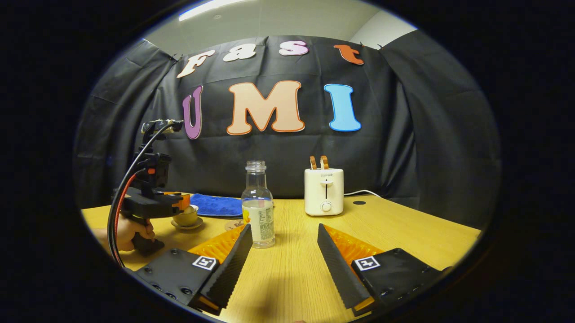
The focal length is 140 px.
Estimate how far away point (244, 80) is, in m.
0.67
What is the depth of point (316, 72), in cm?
66.4
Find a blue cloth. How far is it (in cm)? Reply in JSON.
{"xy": [214, 207], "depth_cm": 46.3}
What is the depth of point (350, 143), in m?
0.67
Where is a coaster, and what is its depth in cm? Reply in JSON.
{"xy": [196, 224], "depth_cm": 30.8}
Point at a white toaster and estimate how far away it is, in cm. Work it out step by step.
Location: (322, 180)
Endpoints: (304, 192), (343, 191)
Span in pixels = sqrt((343 - 304)^2 + (192 - 191)^2) = 39 px
Real span: about 13.4 cm
Depth = focal length * real span / span in pixels = 140 * 13.4 / 39 = 48.1 cm
